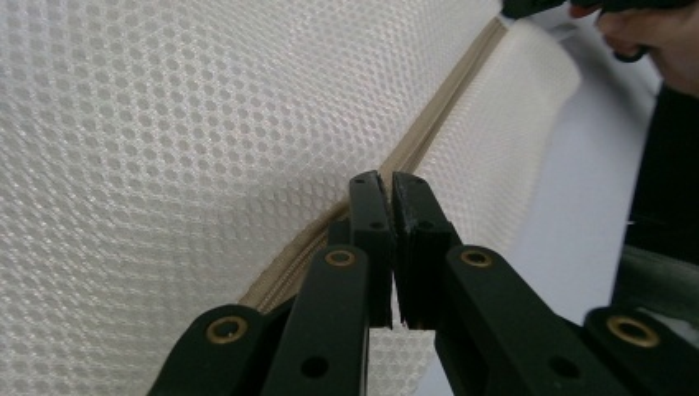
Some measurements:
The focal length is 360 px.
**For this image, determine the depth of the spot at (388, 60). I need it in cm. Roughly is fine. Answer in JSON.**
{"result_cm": 18}

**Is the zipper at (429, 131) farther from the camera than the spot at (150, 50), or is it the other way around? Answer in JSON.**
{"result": "zipper at (429, 131)"}

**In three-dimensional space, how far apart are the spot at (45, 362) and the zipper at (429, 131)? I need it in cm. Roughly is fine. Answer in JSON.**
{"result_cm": 17}

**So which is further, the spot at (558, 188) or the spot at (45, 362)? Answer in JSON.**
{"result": "spot at (558, 188)"}

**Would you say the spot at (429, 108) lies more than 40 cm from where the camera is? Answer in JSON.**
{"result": false}

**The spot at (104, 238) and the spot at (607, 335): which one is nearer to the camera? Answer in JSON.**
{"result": "spot at (607, 335)"}

